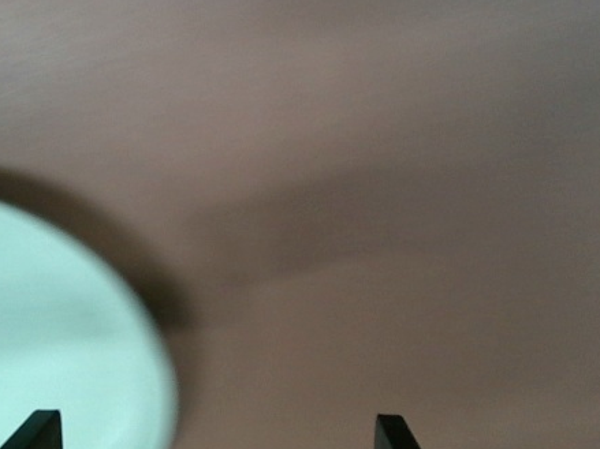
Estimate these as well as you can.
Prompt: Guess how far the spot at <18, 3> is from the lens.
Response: 194 mm

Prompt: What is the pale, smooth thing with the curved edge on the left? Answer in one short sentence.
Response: It looks like a mint green plate, only partly in view.

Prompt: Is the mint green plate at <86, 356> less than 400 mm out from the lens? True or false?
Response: true

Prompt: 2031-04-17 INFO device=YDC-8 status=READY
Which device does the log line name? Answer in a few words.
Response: Device YDC-8

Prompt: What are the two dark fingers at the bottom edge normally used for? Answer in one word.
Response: Gripping

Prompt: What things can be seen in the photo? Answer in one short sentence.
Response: A pale mint round object that looks like a plate, a plain brownish surface, and two dark gripper tips are in view.

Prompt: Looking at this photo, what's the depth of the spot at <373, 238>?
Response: 244 mm

